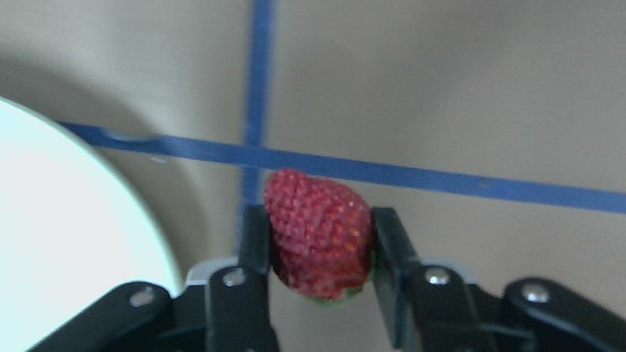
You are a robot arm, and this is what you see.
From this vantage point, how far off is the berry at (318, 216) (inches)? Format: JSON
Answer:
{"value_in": 5.2}
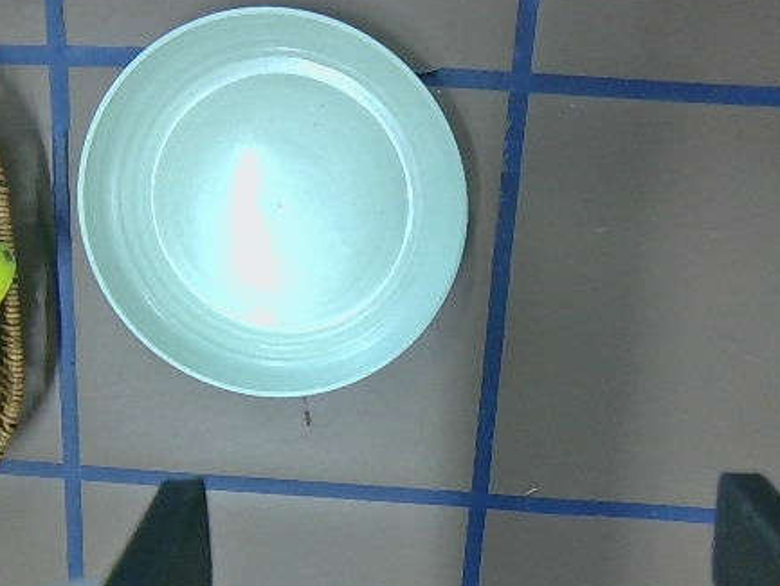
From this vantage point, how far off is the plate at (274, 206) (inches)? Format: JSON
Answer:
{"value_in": 17.4}
